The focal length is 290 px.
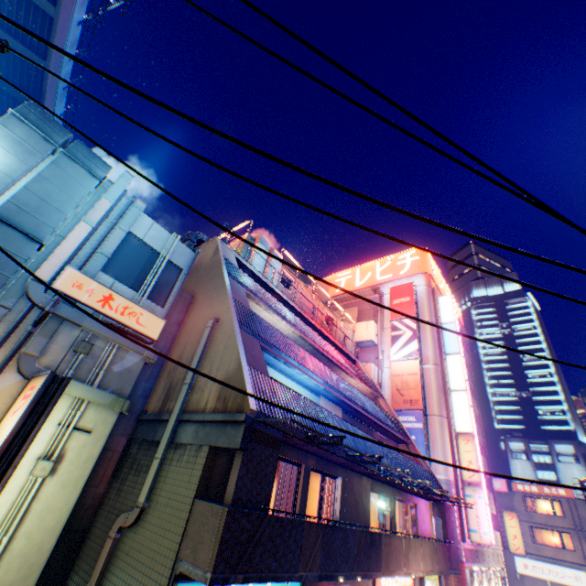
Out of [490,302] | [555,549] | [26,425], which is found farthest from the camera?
[490,302]

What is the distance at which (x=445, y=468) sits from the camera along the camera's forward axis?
21.9 metres

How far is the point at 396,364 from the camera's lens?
2759 cm

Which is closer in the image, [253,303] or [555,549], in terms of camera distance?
[253,303]

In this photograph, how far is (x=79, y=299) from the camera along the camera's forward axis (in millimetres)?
7250

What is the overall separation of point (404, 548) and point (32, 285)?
15500mm

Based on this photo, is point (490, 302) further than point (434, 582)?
Yes

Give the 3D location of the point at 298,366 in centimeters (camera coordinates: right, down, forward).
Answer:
(26, 319, 1270)

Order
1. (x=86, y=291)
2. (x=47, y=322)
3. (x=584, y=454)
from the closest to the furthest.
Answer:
(x=47, y=322) → (x=86, y=291) → (x=584, y=454)

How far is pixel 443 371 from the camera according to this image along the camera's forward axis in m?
26.5

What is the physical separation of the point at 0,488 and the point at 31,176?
6.89 meters

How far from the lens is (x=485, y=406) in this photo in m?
67.1

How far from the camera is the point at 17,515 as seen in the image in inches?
229

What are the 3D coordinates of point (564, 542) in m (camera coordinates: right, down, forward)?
(30.34, 27.89, 32.75)

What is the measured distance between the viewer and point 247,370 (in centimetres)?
853

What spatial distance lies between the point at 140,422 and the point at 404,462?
42.9 feet

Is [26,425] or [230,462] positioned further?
[230,462]

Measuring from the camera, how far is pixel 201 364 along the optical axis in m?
9.81

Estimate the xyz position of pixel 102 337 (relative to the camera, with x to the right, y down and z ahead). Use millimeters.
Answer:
(-5032, 1170, 7723)

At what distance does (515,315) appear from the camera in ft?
242

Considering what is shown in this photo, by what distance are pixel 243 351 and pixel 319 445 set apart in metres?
3.73

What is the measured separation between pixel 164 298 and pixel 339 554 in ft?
30.7

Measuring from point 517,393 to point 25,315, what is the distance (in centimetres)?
8357
